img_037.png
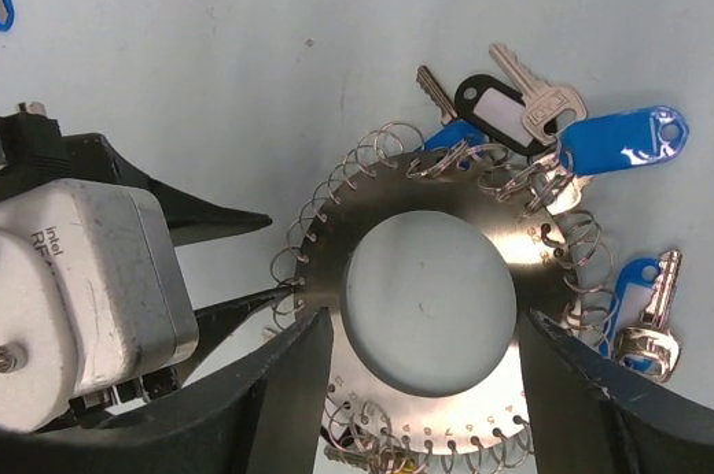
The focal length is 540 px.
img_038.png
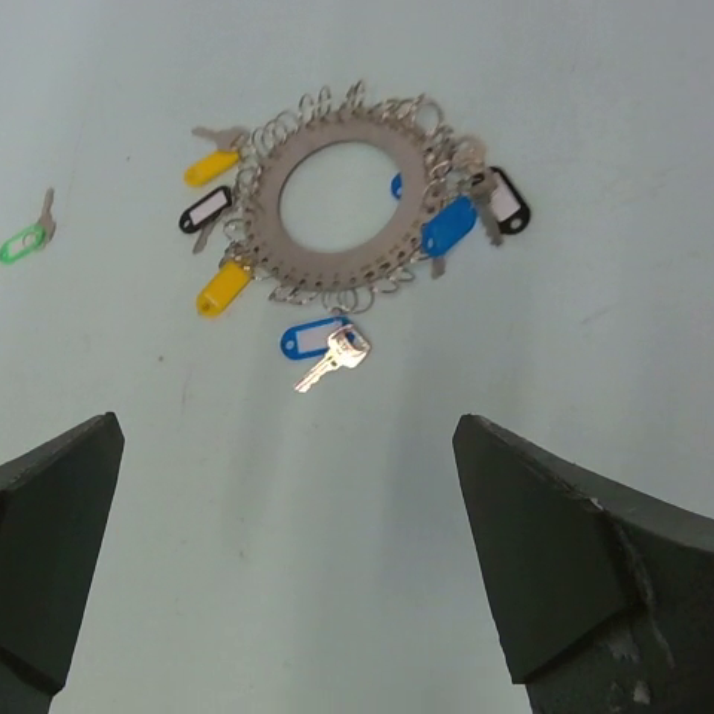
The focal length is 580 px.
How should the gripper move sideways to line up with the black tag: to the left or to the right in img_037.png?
right
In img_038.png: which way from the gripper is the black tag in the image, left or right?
left
